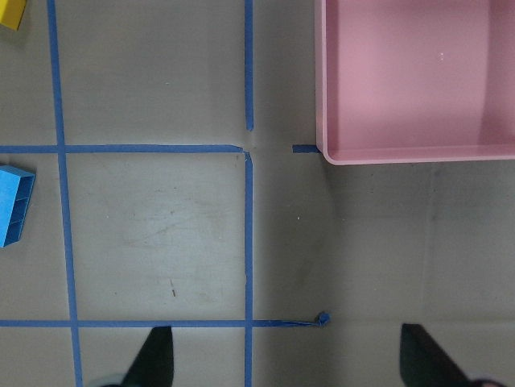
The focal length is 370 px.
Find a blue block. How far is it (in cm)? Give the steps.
Location: (17, 181)
Endpoints: (17, 168), (17, 240)
Size in pixels = 240 - 168 = 72 px
Physical size ≈ 9.7 cm
Depth = focal length * physical size / size in pixels = 370 * 9.7 / 72 = 49.8 cm
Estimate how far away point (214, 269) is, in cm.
50.4
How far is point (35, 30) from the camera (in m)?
0.456
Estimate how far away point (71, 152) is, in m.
0.479
